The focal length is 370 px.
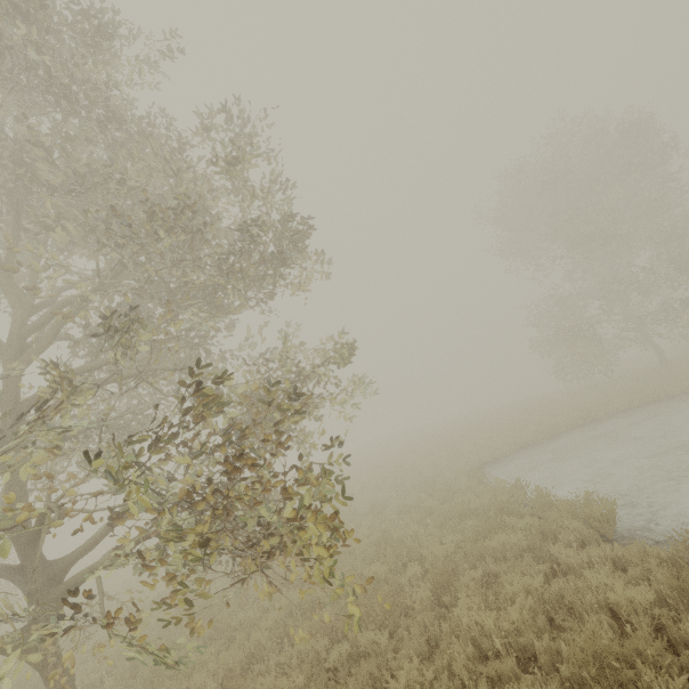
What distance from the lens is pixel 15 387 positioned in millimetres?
6270

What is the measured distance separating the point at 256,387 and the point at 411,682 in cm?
402

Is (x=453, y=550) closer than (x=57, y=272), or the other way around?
(x=57, y=272)

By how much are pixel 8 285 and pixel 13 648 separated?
5.87 metres

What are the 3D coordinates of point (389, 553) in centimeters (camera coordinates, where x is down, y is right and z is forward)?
(467, 101, 803)

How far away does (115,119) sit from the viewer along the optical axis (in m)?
6.66

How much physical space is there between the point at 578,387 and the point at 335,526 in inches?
1283

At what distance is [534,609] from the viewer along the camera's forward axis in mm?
5234

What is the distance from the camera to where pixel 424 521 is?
10107 mm

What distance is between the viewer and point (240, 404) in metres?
5.10

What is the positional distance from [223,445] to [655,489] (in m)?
10.2

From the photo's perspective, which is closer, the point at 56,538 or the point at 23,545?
the point at 23,545

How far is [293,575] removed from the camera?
158 inches

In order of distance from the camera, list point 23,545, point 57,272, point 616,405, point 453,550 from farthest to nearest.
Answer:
point 616,405, point 453,550, point 57,272, point 23,545

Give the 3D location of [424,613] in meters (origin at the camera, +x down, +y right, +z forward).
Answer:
(4.30, 1.29, 5.74)

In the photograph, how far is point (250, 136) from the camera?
8.06 m

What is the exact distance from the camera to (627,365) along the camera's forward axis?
3345 centimetres

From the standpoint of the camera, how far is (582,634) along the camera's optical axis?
415cm

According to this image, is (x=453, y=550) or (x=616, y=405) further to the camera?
(x=616, y=405)

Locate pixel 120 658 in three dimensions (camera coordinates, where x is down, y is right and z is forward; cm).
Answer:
(706, -502, 808)

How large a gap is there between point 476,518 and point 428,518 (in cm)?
150

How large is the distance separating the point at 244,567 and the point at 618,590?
459cm

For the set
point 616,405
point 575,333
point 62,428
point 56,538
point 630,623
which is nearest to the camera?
point 62,428
